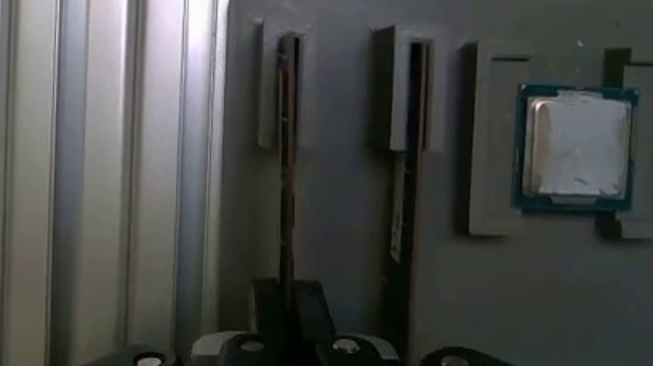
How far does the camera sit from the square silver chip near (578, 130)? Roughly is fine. 7 in.
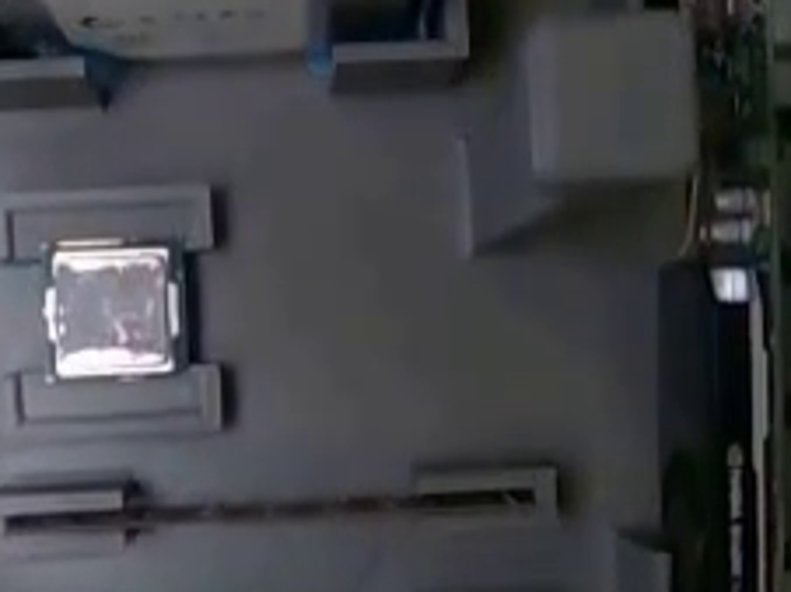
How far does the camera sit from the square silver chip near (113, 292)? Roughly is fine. 14 in.
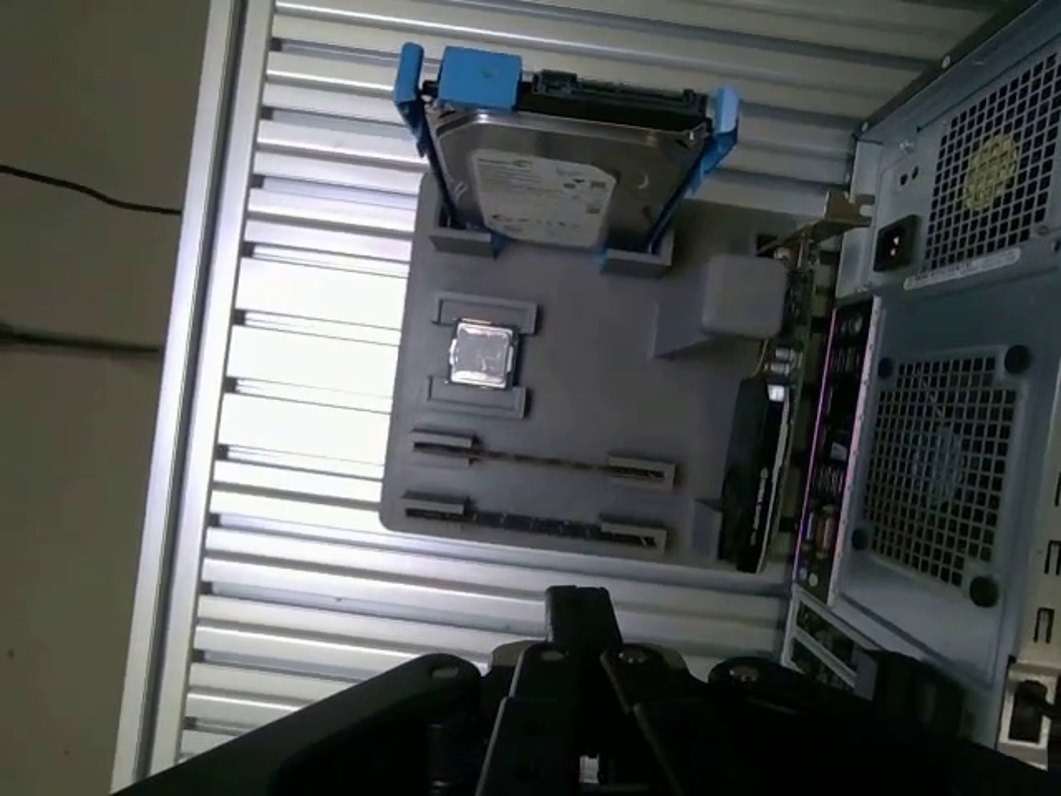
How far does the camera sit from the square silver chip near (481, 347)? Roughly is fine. 14 in.
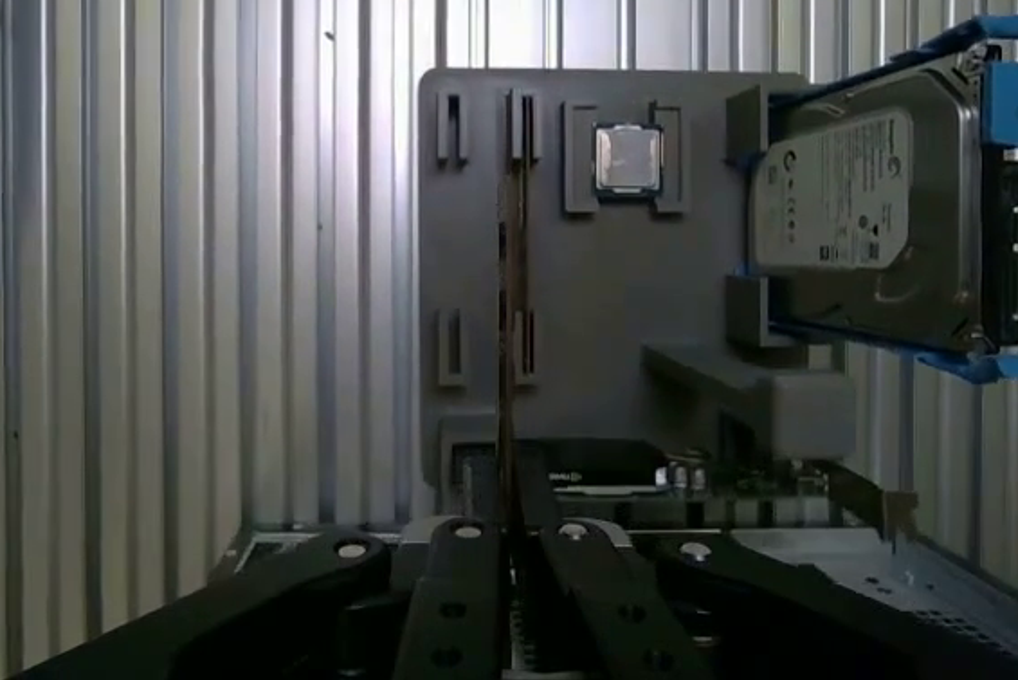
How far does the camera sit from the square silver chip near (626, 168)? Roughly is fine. 14 in.
